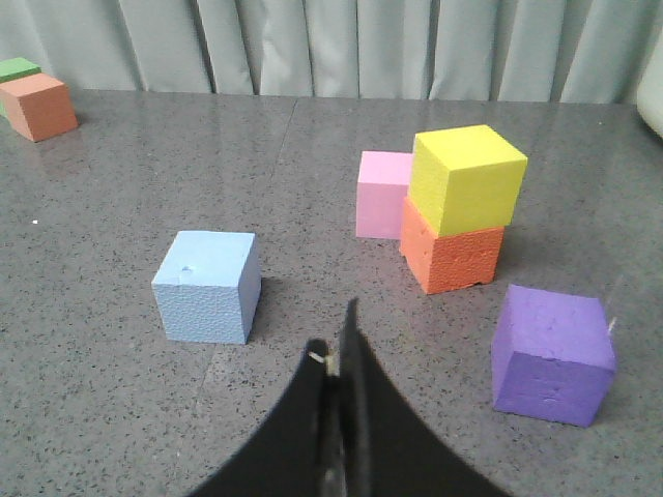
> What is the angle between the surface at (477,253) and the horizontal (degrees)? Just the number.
89
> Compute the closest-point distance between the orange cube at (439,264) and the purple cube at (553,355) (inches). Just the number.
2.5
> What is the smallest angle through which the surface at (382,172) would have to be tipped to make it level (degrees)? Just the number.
1
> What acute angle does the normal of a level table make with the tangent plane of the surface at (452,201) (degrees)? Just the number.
1
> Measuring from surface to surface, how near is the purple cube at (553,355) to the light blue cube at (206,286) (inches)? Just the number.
6.8
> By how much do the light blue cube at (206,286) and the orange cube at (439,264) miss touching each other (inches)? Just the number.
5.0
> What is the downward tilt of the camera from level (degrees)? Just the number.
39
